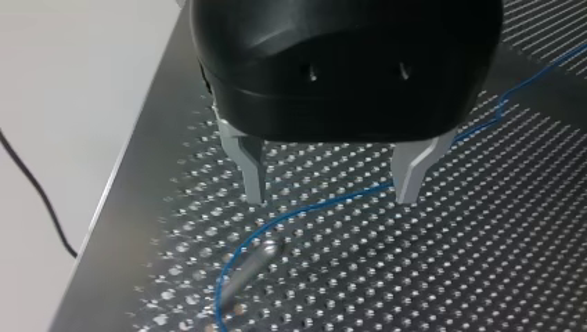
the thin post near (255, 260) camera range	233 mm.
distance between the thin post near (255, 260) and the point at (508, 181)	431 mm.
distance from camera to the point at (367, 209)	444 mm.
